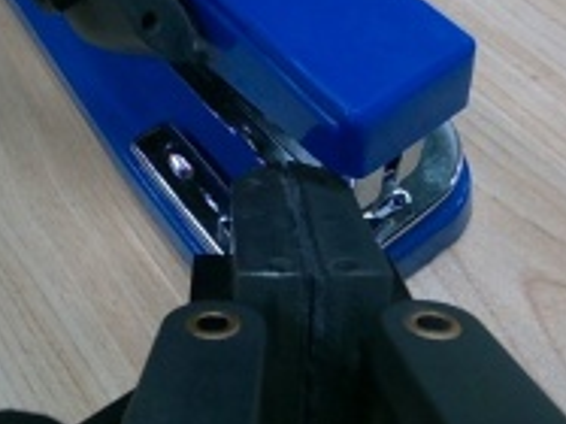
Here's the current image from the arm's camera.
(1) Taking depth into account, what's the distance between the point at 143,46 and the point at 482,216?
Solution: About 7.9 cm apart.
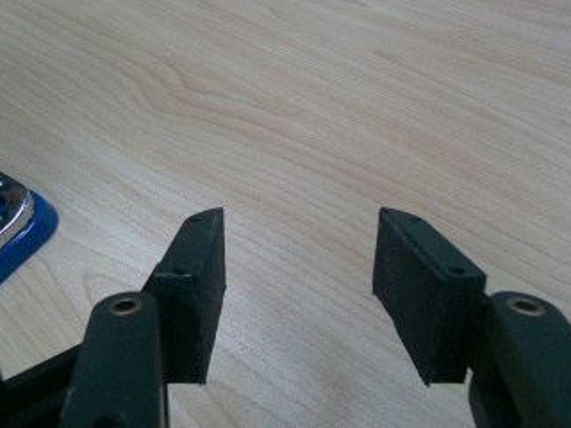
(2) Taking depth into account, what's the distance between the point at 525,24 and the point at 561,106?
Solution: About 9.5 cm apart.
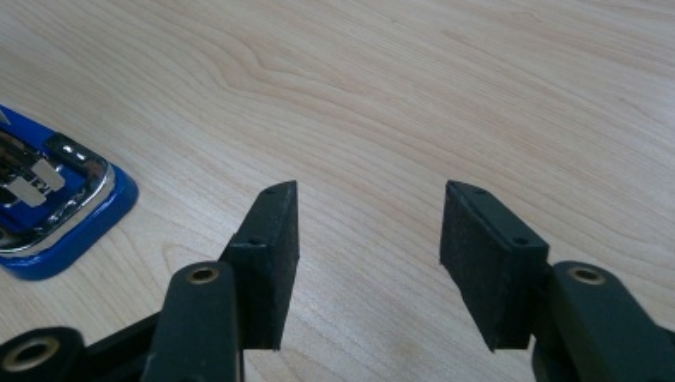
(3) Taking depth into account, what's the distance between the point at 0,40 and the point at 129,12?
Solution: About 8.2 cm apart.
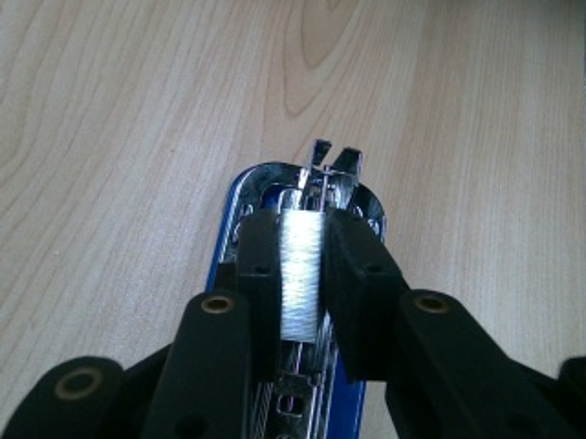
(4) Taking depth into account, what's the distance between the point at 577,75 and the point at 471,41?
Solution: About 5.7 cm apart.
